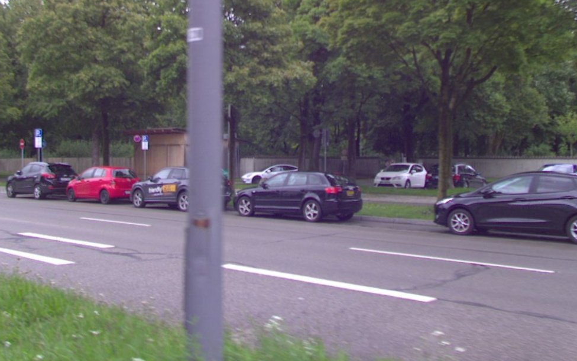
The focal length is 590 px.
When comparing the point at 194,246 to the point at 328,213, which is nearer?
the point at 194,246

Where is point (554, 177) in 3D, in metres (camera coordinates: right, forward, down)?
(5.59, 12.68, -0.07)

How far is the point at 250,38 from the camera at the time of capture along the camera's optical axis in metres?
21.4

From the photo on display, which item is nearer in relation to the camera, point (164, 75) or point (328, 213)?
point (328, 213)

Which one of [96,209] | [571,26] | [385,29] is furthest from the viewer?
[96,209]

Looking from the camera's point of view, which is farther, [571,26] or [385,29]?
[385,29]

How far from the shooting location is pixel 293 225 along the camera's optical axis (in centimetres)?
1618

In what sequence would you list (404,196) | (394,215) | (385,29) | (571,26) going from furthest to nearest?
(404,196), (394,215), (385,29), (571,26)

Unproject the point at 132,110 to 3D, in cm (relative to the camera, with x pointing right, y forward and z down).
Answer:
(-764, 2847, -331)

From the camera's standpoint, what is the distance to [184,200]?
1960cm

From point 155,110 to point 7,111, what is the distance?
15.5m

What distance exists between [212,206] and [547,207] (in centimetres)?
1073

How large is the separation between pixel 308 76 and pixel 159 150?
26696mm

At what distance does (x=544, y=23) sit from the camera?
46.8 feet

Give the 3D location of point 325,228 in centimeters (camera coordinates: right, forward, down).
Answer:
(94, 1534, 120)

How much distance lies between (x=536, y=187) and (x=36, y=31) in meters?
22.9

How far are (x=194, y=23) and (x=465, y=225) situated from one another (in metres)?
11.7

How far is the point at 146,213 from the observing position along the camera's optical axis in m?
19.9

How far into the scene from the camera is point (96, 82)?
25.2 meters

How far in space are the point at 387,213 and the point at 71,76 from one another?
16.1m

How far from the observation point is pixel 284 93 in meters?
22.4

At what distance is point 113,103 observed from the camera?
91.2 feet

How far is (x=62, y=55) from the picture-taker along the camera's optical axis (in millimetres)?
25420
